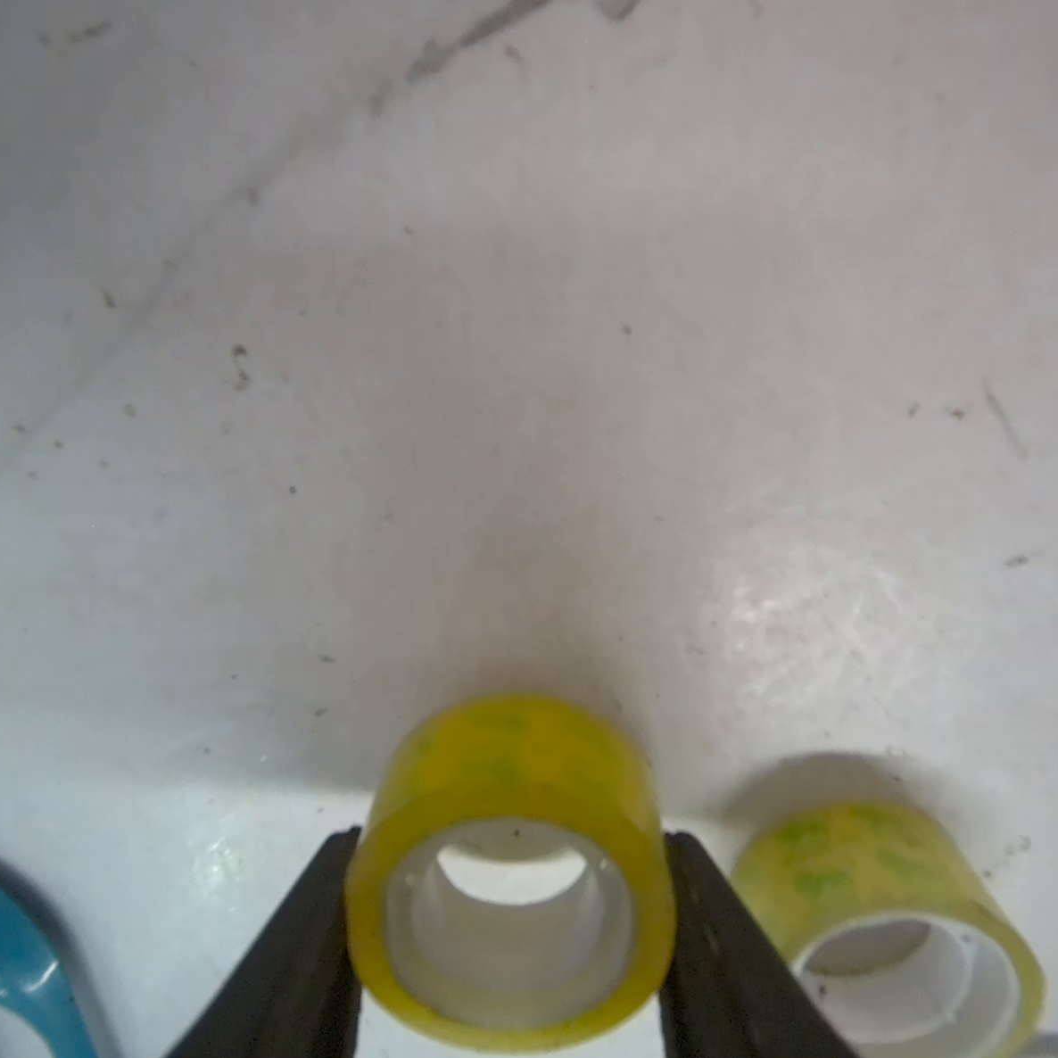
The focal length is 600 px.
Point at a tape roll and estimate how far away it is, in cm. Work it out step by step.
Position in the image: (516, 793)
Opposite edges: (346, 887), (667, 861)
Size in pixels = √((667 - 346)² + (887 - 861)²) = 322 px
Physical size ≈ 4.1 cm
Depth = focal length × physical size / size in pixels = 600 × 4.1 / 322 = 7.6 cm
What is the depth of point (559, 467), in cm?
8.7
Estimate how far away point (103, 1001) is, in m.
0.133
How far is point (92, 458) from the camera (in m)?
0.092
